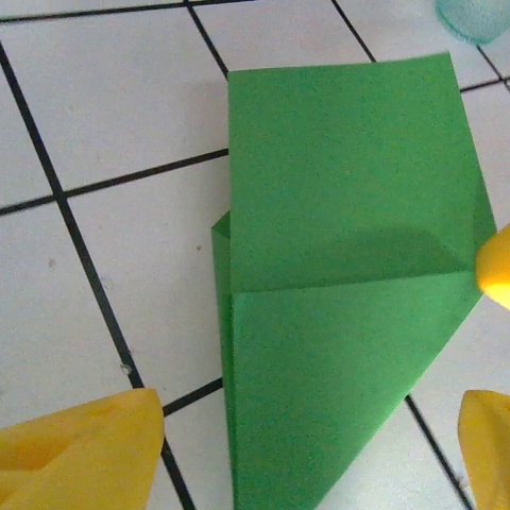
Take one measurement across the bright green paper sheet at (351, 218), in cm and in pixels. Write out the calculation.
Physical span ≈ 15.1 cm
Opposite edges: (340, 66), (369, 437)
Apparent span = √((369 - 340)² + (437 - 66)²) = 372 px
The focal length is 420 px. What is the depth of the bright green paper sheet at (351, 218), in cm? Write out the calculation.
Distance from the camera = focal length × physical span / apparent span = 420 × 15.1 / 372 = 17.0 cm
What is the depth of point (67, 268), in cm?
16.7
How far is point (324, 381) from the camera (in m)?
0.148
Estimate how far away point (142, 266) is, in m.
0.176
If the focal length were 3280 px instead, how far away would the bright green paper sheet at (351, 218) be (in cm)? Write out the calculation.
Distance from the camera = focal length × physical span / apparent span = 3280 × 15.1 / 372 = 133.1 cm
